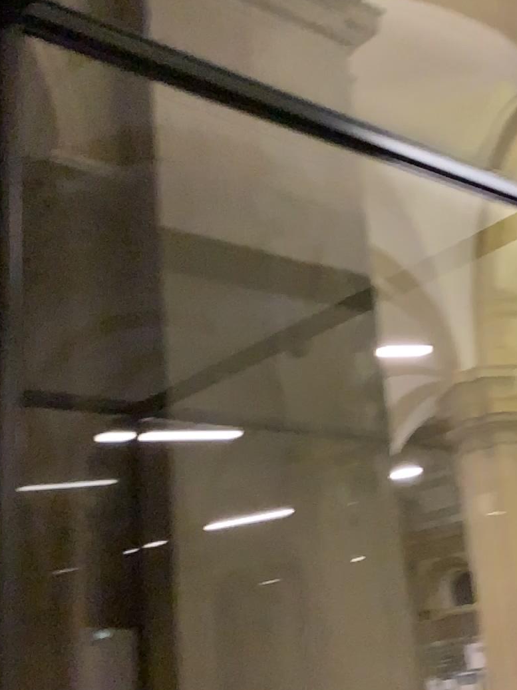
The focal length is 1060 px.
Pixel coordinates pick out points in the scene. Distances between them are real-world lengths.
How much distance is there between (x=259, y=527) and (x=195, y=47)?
4.07 ft

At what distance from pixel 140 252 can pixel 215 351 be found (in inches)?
13.8

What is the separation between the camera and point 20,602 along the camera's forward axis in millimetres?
2838

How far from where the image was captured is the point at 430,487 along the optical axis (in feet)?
10.3

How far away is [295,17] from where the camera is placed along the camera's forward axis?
2.56 m

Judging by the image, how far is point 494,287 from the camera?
3452 mm

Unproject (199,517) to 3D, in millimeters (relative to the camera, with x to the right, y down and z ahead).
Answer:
(-153, 457, 2855)

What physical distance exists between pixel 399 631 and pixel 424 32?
5.38 feet

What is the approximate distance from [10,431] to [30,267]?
1.76 ft

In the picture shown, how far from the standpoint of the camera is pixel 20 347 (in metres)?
3.07

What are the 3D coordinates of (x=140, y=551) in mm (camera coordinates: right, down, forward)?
(-303, 534, 2792)

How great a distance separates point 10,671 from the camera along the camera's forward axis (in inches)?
109

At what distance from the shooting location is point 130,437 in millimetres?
2875

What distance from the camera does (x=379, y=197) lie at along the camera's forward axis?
3.44m

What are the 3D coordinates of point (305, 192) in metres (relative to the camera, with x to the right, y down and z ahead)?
(0.15, -0.48, 3.31)

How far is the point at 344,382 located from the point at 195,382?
47 centimetres

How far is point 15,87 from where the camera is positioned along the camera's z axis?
130 inches
